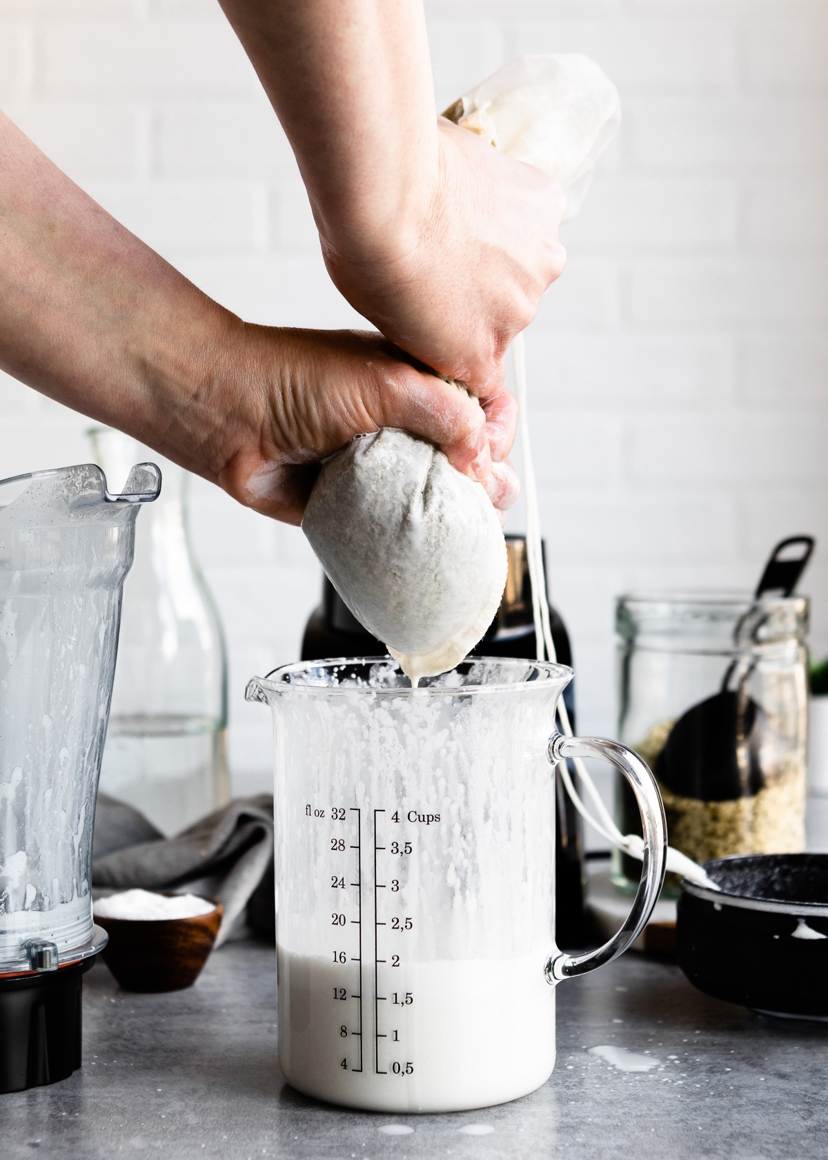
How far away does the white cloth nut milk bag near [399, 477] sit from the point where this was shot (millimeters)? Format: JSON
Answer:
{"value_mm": 769}
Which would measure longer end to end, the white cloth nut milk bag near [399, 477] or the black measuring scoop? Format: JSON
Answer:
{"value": "white cloth nut milk bag"}
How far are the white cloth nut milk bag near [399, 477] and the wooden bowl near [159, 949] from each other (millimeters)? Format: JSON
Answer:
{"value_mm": 303}
